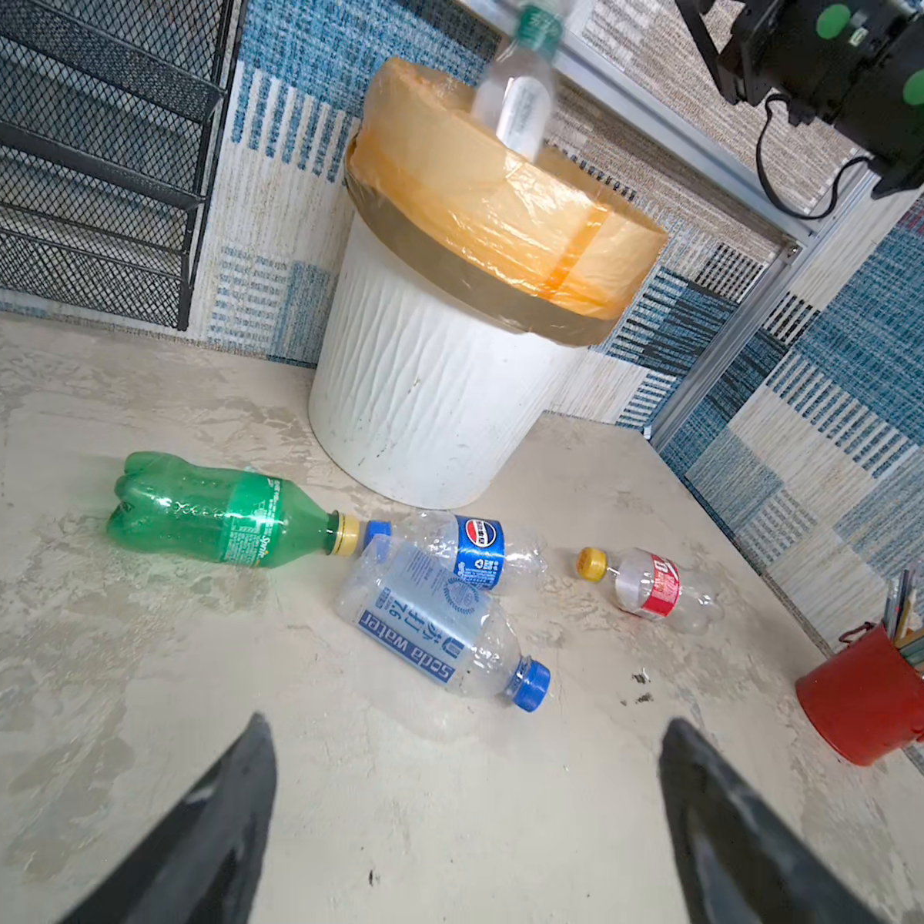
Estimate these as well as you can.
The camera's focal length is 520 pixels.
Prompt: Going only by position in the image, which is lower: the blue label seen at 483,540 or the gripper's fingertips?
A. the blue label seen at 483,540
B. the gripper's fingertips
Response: B

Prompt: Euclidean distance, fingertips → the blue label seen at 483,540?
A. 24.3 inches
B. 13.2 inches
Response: B

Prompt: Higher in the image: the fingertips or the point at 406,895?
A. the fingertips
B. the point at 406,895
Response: A

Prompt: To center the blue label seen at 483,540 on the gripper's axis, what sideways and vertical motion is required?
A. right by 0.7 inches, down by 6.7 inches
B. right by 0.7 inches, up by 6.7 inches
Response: A

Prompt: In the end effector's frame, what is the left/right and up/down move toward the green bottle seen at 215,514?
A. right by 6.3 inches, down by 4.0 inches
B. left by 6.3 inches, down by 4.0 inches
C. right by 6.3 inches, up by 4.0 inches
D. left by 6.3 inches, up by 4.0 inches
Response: B

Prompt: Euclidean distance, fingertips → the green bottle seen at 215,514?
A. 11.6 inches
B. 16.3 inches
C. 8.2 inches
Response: A

